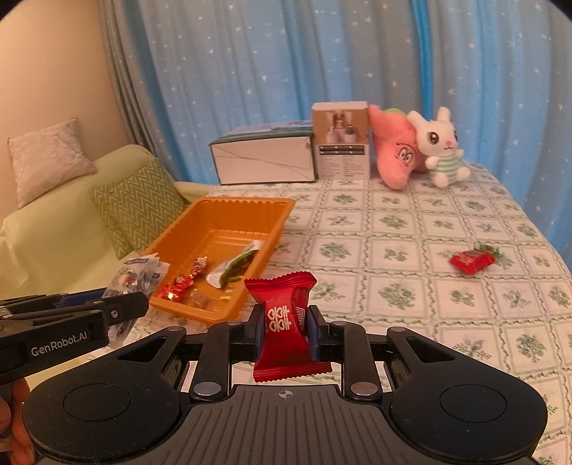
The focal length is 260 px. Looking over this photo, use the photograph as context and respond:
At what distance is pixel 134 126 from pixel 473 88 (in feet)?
5.47

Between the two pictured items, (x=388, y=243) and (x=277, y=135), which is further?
(x=277, y=135)

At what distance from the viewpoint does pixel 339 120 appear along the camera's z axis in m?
0.56

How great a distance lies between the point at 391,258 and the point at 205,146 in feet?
3.75

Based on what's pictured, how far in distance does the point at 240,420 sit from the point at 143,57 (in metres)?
1.60

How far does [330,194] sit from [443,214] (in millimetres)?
255

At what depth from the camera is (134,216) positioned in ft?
3.59

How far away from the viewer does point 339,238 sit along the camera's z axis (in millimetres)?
461

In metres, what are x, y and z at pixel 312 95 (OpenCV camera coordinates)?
(0.099, -0.555, 0.862)

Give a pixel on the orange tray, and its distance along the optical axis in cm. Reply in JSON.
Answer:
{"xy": [179, 232], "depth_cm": 47.0}

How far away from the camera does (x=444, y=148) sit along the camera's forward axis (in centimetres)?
50.0

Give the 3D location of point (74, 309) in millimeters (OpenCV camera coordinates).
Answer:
(-113, 33, 107)

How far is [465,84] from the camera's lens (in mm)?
523

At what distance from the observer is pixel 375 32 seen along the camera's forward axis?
1.879 ft

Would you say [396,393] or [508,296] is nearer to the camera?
[396,393]

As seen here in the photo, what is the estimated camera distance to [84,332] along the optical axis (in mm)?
102

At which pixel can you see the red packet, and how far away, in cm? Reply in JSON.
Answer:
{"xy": [284, 318], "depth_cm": 12.6}

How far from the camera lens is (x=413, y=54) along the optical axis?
1.751 ft

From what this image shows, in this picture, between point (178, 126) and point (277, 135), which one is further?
point (178, 126)
